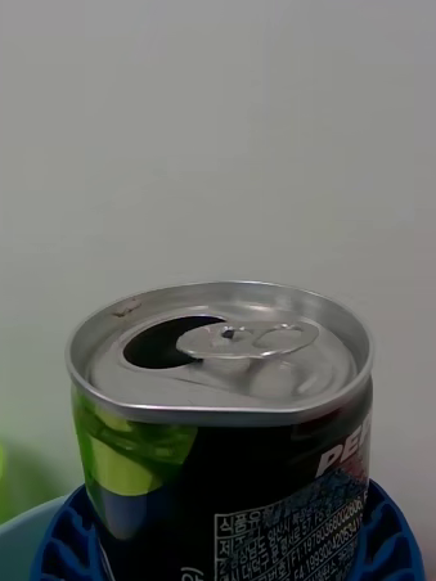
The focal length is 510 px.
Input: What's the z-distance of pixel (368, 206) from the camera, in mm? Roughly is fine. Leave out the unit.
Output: 194
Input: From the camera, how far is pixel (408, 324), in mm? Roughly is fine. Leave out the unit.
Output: 199
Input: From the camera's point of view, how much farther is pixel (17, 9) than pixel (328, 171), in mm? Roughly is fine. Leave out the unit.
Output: 45
